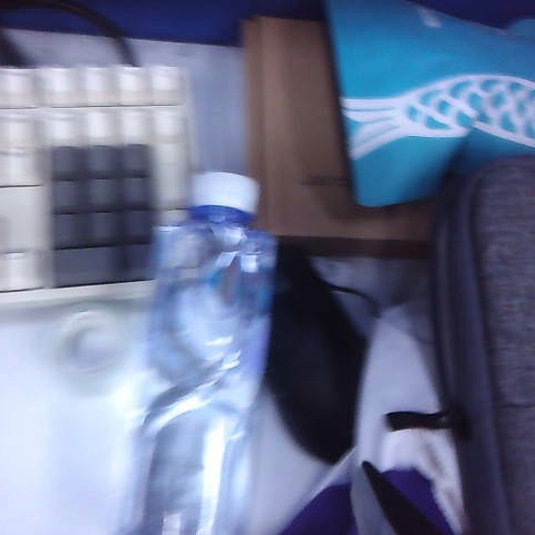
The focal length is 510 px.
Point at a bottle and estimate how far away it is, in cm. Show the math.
Pixel: (215, 261)
Edge pixels: (148, 350), (263, 363)
Span in the image = √((263 - 148)² + (363 - 350)²) = 116 px
Physical span ≈ 5.3 cm
Depth = focal length · physical span / span in the image = 510 · 5.3 / 116 = 23.3 cm
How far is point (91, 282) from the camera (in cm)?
26.5
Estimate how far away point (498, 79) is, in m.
0.28
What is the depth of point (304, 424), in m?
0.27
